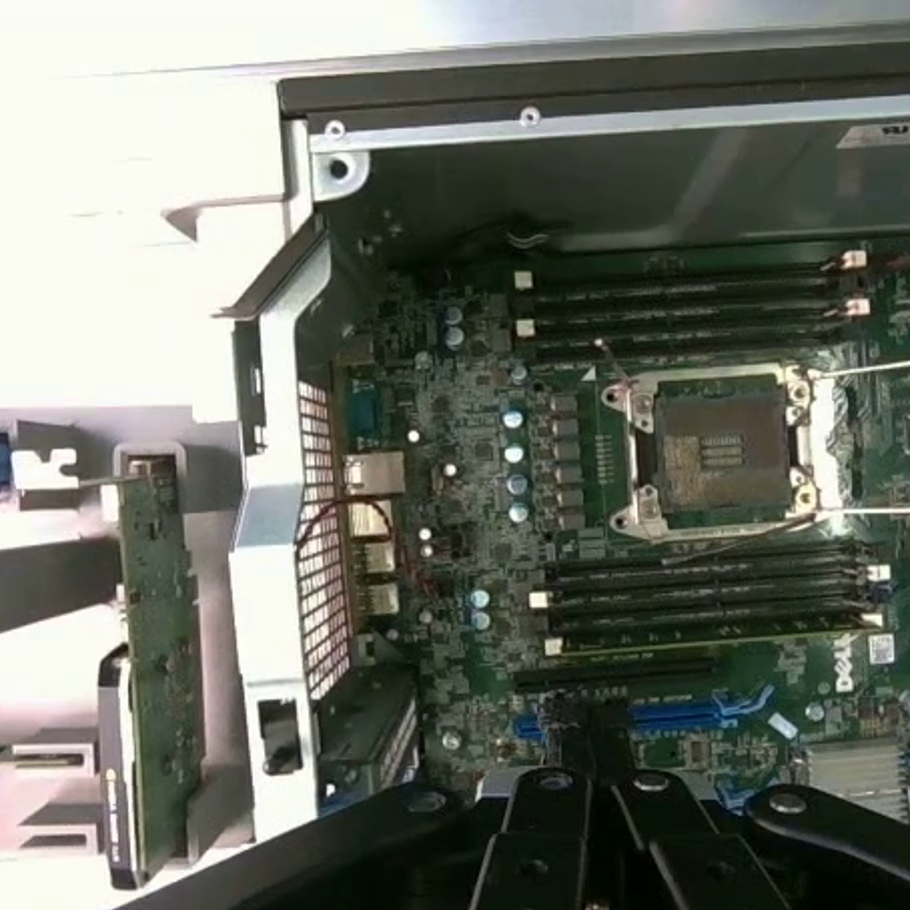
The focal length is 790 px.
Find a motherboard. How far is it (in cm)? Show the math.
Location: (712, 492)
Edge pixels: (679, 251), (703, 773)
Apparent size = √((703 - 679)² + (773 - 251)²) = 523 px
Real size ≈ 23.4 cm
Distance = focal length · real size / apparent size = 790 · 23.4 / 523 = 35.3 cm
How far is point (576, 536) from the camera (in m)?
0.351
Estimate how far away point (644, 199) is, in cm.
28.4
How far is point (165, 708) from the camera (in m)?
0.312
